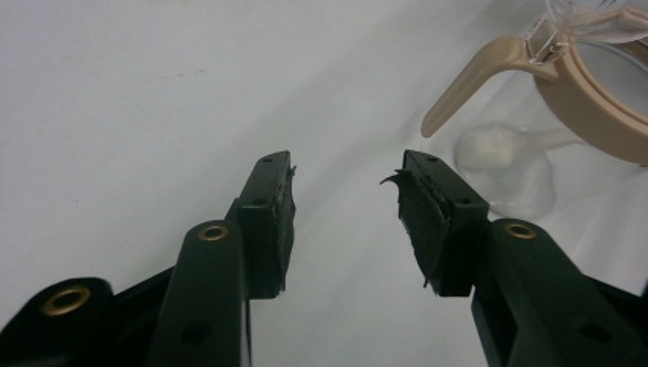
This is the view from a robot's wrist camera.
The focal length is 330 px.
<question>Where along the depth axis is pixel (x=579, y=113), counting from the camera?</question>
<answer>13.6 cm</answer>
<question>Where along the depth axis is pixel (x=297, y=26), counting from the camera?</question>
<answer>25.6 cm</answer>
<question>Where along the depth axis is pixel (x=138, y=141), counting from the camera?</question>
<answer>19.0 cm</answer>
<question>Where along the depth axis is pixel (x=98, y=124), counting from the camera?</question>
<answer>19.1 cm</answer>
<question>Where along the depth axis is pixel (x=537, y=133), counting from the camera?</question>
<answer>25.0 cm</answer>
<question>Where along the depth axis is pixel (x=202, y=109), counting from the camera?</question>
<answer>20.7 cm</answer>
